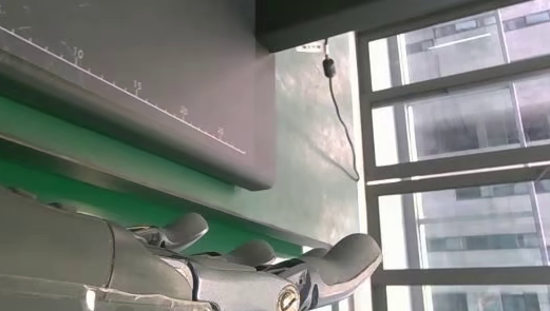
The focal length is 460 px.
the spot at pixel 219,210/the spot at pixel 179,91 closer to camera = the spot at pixel 179,91
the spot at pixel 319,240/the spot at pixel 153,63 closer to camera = the spot at pixel 153,63
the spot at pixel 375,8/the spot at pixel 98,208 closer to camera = the spot at pixel 98,208
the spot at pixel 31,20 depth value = 230 millimeters
